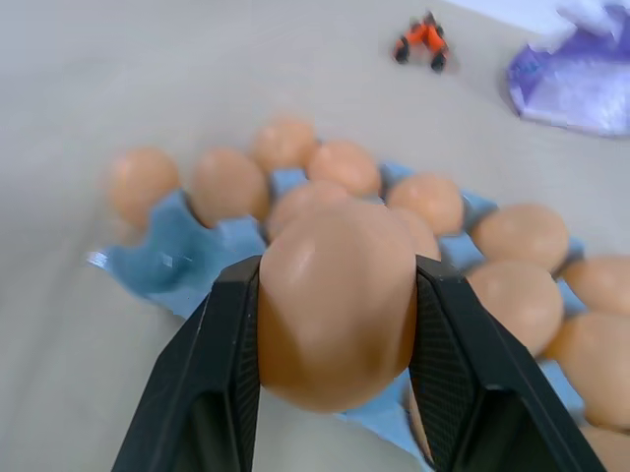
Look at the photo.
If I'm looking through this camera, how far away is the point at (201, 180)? Approximately 20.5 cm.
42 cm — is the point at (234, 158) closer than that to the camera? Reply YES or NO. YES.
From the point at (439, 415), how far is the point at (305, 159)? Approximately 18.4 cm.
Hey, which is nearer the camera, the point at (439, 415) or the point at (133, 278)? The point at (439, 415) is closer.
